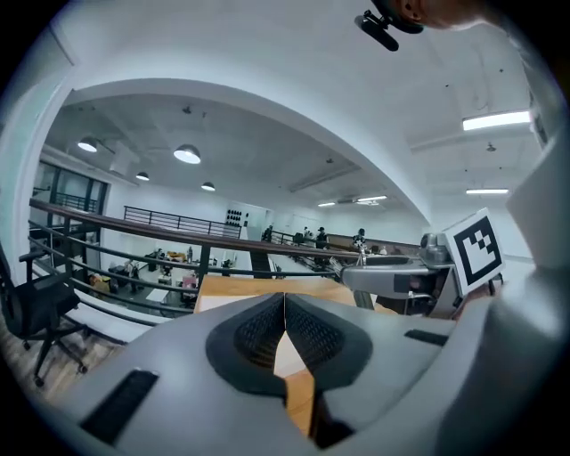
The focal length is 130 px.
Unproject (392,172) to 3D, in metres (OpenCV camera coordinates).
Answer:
(1.683, -0.858, 1.682)

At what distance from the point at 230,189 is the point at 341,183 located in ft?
15.765

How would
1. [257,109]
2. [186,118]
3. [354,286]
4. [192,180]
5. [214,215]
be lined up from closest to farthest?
[354,286], [257,109], [186,118], [192,180], [214,215]

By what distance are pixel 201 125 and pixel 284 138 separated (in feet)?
7.003

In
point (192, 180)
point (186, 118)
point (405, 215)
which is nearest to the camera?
point (186, 118)

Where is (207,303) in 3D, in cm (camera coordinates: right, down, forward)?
(-25.6, 25.6, 38.1)

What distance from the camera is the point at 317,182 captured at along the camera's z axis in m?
5.165

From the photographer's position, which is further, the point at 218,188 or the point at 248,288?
the point at 218,188

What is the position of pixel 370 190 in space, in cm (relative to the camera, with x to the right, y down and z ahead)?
(336.8, -146.1, 467.4)

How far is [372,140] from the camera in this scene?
143.9 centimetres

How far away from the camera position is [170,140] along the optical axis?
3.026 meters

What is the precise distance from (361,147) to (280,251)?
1.487m

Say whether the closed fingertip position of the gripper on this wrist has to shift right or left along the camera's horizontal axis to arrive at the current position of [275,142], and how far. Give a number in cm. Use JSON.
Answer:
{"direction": "left", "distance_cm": 23.9}

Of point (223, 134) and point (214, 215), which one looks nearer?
point (223, 134)

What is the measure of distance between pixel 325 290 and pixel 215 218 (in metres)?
6.274

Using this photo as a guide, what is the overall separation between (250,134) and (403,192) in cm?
364.2

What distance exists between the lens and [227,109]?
211.4 cm

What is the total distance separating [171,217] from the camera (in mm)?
4986

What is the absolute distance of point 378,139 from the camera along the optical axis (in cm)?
151.7

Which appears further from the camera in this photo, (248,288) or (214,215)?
(214,215)

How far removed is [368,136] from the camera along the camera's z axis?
4.578 ft

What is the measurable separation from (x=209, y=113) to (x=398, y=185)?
13.030ft

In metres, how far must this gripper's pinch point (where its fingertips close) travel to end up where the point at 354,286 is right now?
0.082

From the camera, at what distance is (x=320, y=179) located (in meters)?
4.946

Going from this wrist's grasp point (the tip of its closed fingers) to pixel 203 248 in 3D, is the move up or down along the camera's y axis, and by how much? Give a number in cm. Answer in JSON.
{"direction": "down", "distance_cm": 8.7}

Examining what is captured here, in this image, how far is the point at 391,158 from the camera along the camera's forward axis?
66.25 inches

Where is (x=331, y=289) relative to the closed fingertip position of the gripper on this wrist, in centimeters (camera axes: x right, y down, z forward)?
(32.4, 38.6, 75.4)
